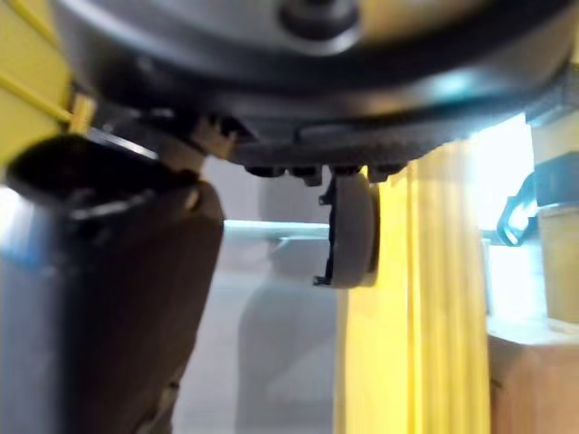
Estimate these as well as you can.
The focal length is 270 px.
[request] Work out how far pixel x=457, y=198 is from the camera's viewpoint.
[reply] 17.2 cm
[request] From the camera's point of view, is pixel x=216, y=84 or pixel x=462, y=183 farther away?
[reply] pixel x=462, y=183
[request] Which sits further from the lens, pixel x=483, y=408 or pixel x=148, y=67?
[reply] pixel x=483, y=408
